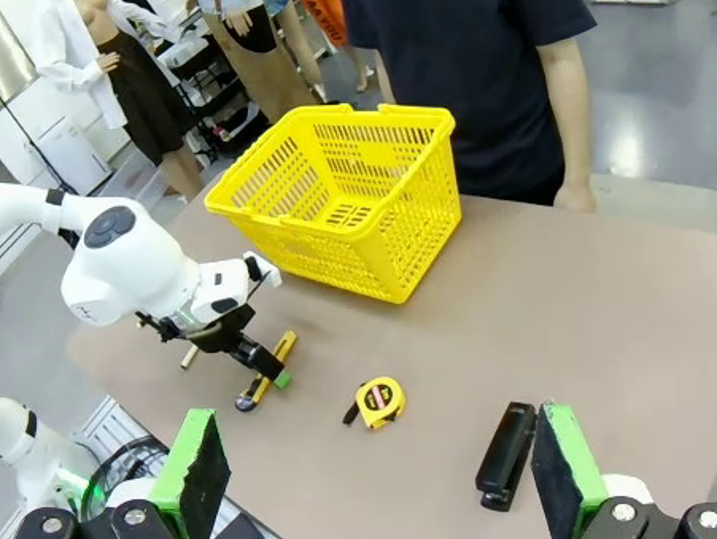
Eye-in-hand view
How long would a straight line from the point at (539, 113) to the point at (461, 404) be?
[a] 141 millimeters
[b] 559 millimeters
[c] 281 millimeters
b
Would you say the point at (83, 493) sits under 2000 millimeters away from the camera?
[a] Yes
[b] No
a
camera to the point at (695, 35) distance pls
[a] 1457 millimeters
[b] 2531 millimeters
b
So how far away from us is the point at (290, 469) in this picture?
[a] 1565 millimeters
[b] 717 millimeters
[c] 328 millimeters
b
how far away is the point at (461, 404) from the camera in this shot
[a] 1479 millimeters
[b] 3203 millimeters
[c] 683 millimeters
c
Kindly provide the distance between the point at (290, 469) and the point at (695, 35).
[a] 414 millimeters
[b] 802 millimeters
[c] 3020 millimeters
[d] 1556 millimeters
c
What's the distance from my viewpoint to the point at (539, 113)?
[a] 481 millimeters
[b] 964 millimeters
b
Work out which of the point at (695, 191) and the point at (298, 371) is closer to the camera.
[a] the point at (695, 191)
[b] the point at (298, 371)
b
